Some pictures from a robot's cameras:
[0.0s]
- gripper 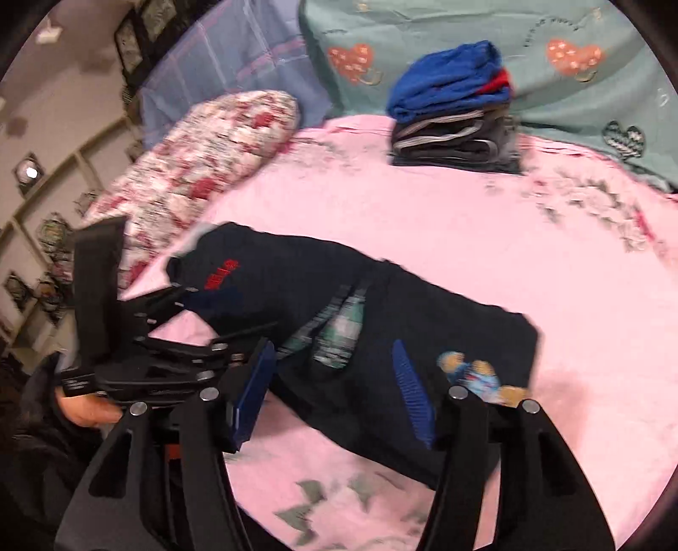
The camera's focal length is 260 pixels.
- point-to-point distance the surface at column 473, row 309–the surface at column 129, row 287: 59 cm
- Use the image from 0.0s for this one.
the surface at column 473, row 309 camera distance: 20 cm
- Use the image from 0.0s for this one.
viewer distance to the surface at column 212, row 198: 57 cm
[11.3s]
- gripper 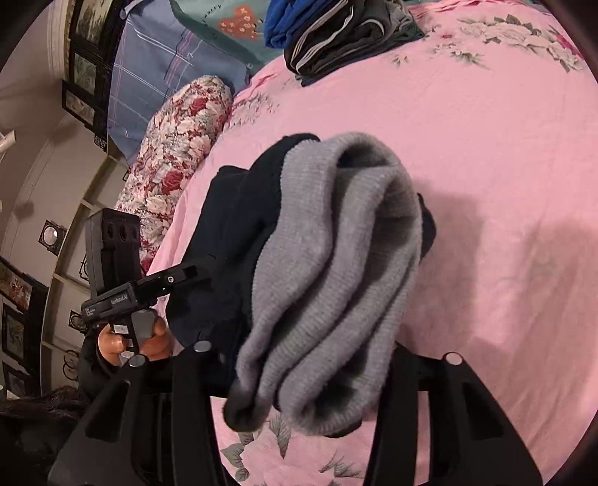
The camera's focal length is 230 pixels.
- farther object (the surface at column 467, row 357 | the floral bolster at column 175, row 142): the floral bolster at column 175, row 142
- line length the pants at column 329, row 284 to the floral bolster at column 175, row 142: 71 cm
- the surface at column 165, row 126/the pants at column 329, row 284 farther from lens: the surface at column 165, row 126
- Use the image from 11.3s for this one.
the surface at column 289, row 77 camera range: 46 cm
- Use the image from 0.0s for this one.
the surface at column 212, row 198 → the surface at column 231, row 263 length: 33 cm
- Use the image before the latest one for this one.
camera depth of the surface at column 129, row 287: 42 cm
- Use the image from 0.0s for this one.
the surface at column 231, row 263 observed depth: 33 cm
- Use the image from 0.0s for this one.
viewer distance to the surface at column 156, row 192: 49 cm
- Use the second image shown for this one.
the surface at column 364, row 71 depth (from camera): 26 cm
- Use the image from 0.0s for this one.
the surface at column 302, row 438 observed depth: 17 cm
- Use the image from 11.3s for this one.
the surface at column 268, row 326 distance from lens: 6 cm
